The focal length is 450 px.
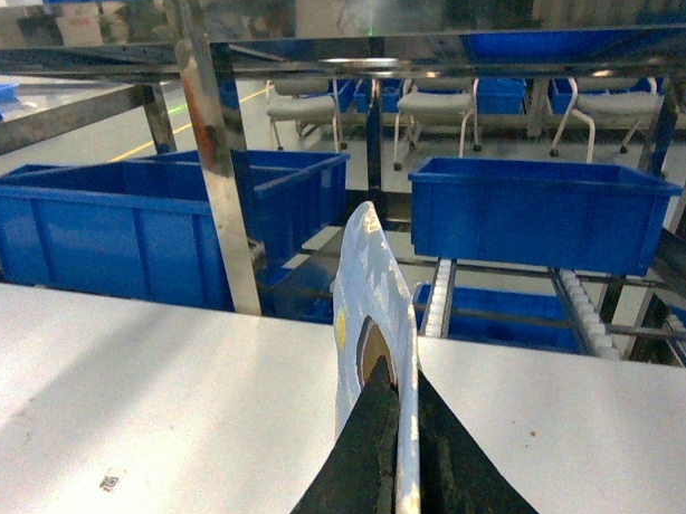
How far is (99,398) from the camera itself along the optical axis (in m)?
0.465

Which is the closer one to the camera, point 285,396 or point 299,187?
point 285,396

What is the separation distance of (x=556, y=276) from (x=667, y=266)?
21.4cm

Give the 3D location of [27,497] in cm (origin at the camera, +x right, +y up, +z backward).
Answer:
(-26.1, -20.0, -37.3)

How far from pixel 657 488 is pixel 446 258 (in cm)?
60.6

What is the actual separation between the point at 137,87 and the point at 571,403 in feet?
4.332

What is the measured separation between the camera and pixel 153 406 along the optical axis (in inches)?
17.73

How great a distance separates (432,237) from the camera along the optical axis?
91.3cm

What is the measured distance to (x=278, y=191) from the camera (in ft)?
2.608

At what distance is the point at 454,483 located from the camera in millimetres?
64

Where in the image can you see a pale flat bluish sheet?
[373,292]

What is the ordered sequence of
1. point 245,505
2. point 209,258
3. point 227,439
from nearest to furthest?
point 245,505 → point 227,439 → point 209,258

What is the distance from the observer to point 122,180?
40.98 inches

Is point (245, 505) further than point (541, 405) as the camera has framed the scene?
No

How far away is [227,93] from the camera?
44.7cm

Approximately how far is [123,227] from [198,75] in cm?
32.0

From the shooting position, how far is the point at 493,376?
0.454 m

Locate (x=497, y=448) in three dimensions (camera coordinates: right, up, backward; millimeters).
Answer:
(134, -167, -382)
